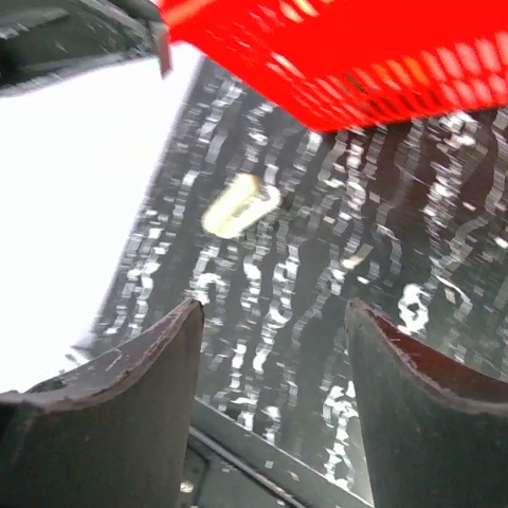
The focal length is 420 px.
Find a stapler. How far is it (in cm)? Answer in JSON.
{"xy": [241, 203], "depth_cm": 52.6}
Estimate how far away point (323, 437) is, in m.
0.41
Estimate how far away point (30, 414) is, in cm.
4.6
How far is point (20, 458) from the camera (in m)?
0.05
